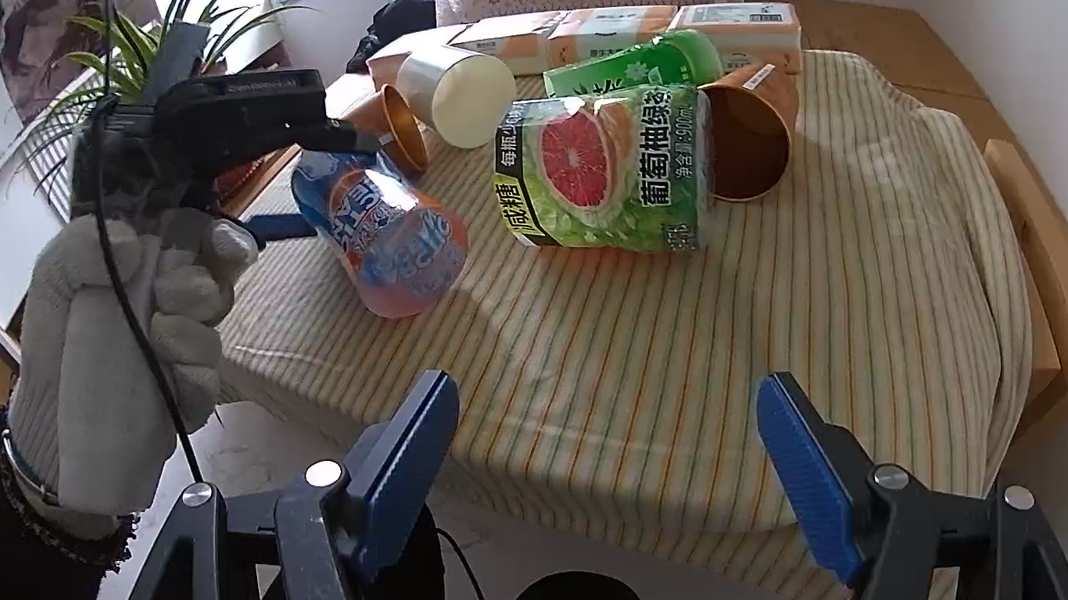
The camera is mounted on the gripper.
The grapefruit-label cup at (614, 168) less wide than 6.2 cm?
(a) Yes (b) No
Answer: (b)
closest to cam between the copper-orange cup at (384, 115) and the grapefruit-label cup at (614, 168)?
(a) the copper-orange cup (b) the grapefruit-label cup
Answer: (b)
